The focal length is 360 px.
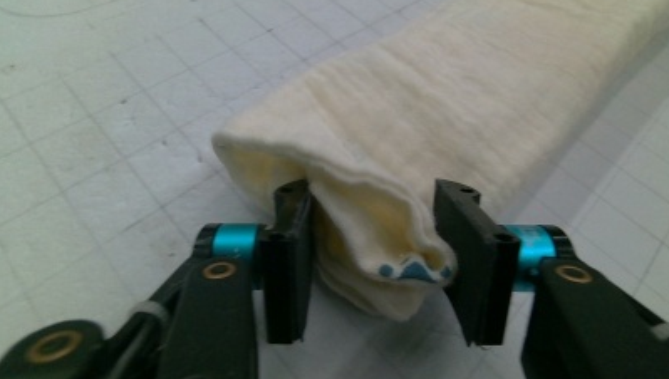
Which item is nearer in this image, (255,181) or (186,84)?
(255,181)

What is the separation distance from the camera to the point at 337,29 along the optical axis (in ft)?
0.55

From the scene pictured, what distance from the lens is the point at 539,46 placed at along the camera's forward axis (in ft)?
0.47

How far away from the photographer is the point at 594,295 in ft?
0.20

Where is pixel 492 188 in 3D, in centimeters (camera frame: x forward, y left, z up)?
(10.0, -4.4, 0.0)

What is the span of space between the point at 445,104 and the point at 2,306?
0.443 feet

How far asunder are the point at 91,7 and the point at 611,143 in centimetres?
22.9

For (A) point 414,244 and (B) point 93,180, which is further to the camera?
(B) point 93,180

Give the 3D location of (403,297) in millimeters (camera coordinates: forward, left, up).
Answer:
(83, -16, -25)

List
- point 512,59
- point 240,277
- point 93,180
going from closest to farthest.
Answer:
point 240,277, point 93,180, point 512,59

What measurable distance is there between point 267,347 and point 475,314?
0.179 ft

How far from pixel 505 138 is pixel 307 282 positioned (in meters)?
0.07

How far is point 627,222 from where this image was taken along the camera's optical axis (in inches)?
5.08

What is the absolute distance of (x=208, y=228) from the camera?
0.08 meters

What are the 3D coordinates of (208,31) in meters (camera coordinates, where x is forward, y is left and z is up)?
(0.158, 0.055, 0.069)

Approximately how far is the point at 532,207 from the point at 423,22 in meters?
0.09

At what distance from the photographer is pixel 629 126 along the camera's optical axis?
15.6cm

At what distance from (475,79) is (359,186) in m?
0.07

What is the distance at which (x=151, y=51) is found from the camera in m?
0.15

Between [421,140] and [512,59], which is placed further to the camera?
[512,59]

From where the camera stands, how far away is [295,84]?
0.11m

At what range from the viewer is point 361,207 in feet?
0.28

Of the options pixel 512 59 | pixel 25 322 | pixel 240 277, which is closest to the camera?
pixel 240 277
